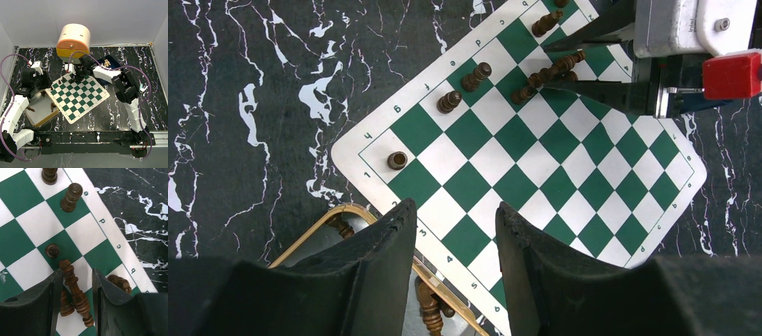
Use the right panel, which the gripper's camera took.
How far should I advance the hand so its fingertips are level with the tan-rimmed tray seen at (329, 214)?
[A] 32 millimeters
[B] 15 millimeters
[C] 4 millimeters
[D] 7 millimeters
A
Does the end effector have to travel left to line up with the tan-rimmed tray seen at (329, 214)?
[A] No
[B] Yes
B
